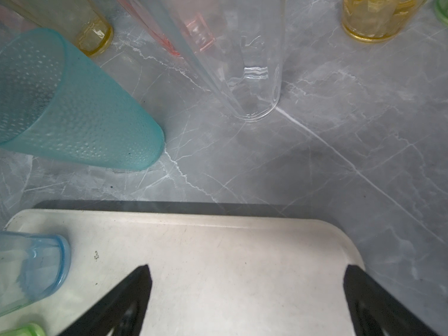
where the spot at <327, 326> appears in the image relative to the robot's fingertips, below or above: below
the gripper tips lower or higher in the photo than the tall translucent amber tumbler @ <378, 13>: lower
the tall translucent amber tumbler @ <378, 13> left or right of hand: right
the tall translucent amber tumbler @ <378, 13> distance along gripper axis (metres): 0.15
